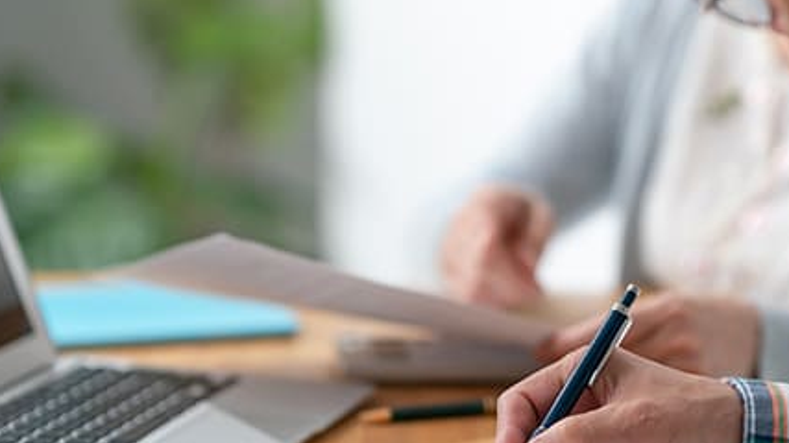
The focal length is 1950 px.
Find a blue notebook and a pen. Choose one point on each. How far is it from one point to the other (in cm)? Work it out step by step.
Blue notebook: at (152, 314), depth: about 141.8 cm
Pen: at (573, 388), depth: about 96.5 cm
Offset in the image plane: about 30.4 cm
Depth offset = 141.8 - 96.5 = 45.3 cm
Total distance = sqrt(offset in the image plane^2 + depth offset^2) = sqrt(30.4^2 + 45.3^2) = 54.6 cm
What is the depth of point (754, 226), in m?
1.51
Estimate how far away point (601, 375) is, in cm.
98.1
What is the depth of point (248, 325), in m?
1.40
